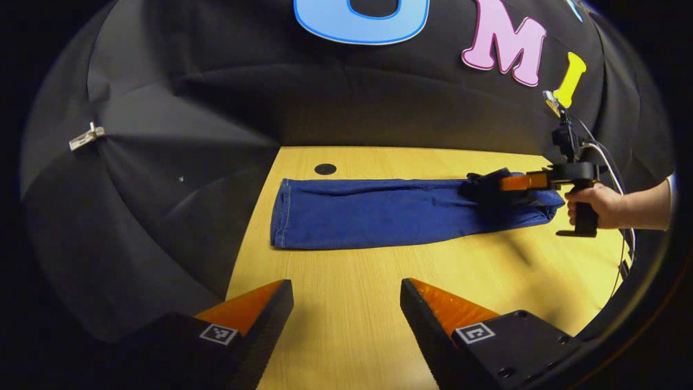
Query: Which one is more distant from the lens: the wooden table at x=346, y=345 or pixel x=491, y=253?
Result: pixel x=491, y=253
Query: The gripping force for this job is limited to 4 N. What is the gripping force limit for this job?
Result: 4 N
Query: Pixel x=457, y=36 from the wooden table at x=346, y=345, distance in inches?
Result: around 26.5in
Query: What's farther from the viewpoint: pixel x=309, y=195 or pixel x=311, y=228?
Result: pixel x=309, y=195
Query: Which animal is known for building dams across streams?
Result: The beaver
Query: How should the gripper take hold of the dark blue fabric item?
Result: It should pinch the fabric firmly at an edge and move it slowly to keep the folds neat.
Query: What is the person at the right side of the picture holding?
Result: The person is holding a black hand-held gripper device with an orange part.
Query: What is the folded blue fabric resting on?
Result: The folded blue fabric is resting on a table with a light wood surface.
